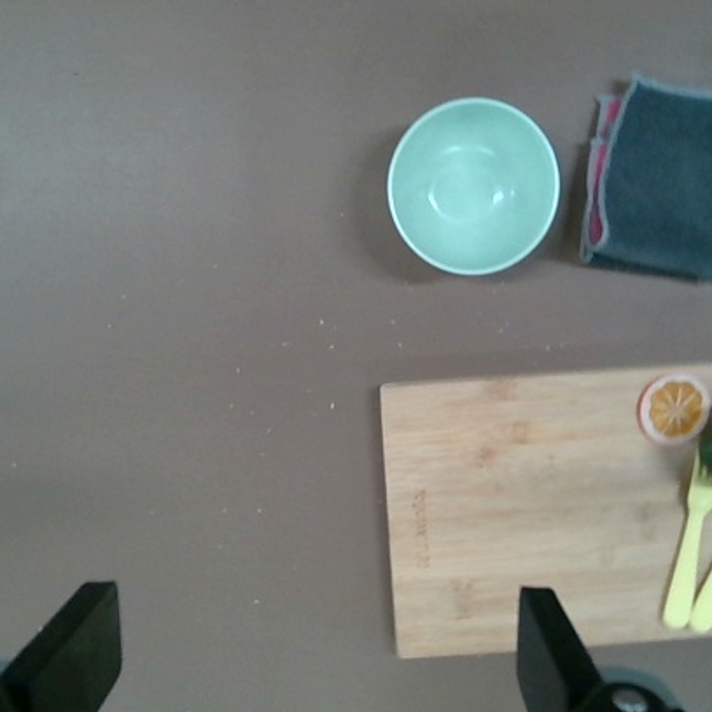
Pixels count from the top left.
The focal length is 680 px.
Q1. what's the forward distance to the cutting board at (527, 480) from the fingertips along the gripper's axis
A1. roughly 0.379 metres

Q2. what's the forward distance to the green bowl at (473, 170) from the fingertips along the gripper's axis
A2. roughly 0.364 metres

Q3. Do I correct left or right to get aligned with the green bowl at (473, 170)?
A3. right

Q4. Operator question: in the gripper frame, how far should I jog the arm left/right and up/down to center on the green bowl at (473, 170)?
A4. right by 0.092 metres and up by 0.158 metres

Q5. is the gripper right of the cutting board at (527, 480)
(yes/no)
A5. no

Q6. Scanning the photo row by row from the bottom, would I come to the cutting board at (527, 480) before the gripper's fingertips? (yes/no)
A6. no

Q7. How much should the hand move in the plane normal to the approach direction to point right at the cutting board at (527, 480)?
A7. right by 0.143 metres and down by 0.086 metres

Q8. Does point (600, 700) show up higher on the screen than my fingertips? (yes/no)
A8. no

